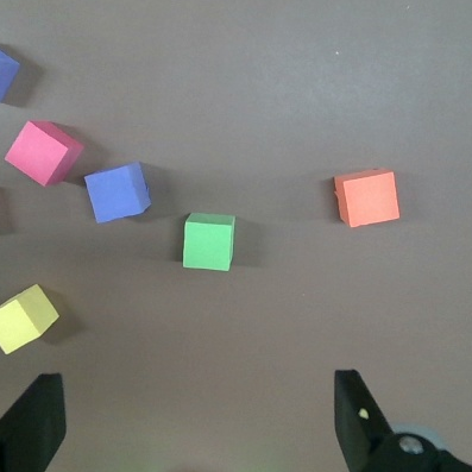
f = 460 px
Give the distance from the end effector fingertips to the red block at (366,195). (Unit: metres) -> 0.435 m
